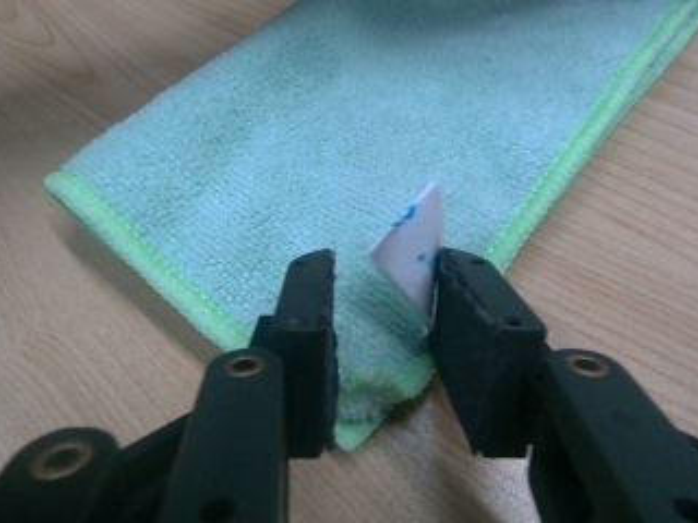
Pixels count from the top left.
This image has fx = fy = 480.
Tell me the distance from the camera to the cloth @ (x=343, y=164). No need to be exact. Answer in a sentence. -> It's roughly 14 centimeters from the lens.
From where this photo was taken, how far away is the white label @ (x=413, y=247)? No need to be exact. Tell me briefly. -> About 9 centimeters from the camera.
Next, the distance between point (x=138, y=234) and point (x=337, y=480). No need to be exact. Tell me briefly. -> About 8 centimeters, straight-line.
Give me the range from the camera to point (x=343, y=64). No need to be exact. Tell me briefly. -> About 17 centimeters from the camera.
how much further is point (x=337, y=480) than point (x=561, y=367) from the cam
No need to be exact. Tell me briefly. -> Around 3 centimeters, I think.
Nearer to camera: point (x=138, y=234), or point (x=603, y=345)? Answer in a sentence. -> I'd say point (x=603, y=345).
